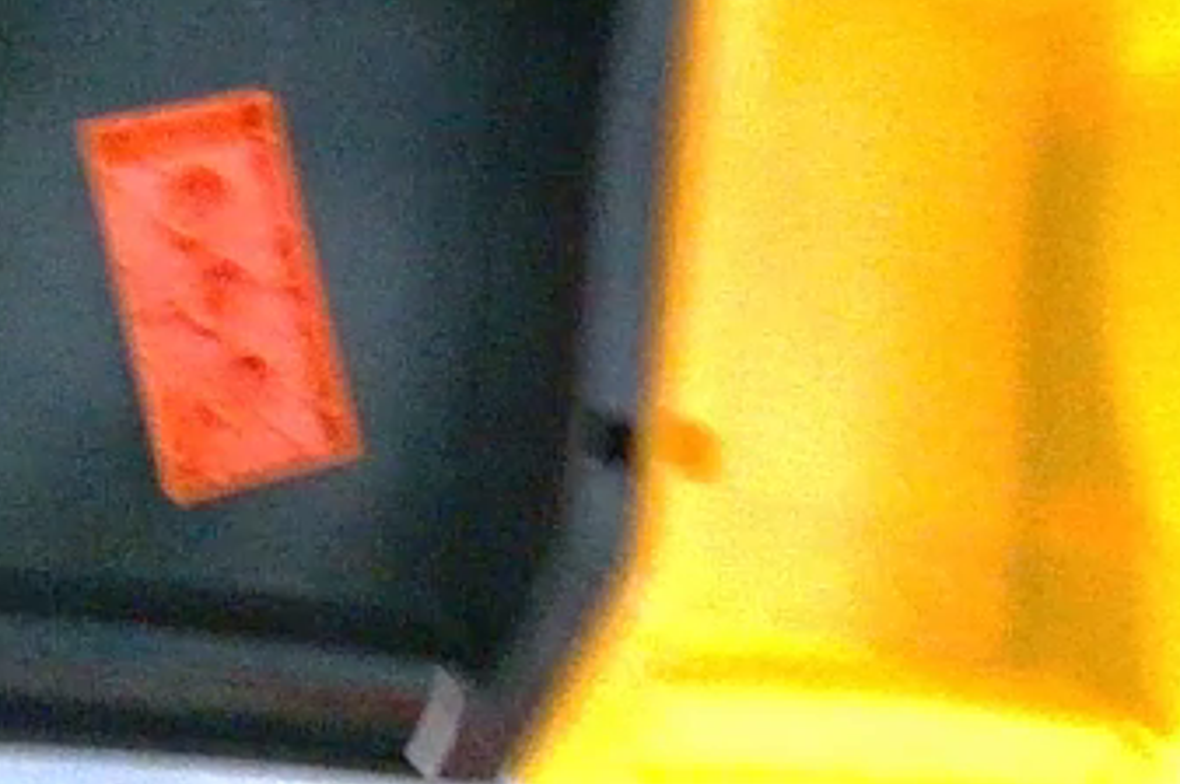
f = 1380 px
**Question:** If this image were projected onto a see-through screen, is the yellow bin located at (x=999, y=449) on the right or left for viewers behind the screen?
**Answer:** Left

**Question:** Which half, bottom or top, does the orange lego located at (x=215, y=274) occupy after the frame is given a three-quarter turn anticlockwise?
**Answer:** Top

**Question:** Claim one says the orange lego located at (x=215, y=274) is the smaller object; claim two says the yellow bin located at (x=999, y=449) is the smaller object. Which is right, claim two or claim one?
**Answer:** Claim one

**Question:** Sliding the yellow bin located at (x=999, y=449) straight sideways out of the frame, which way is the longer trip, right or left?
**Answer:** Left

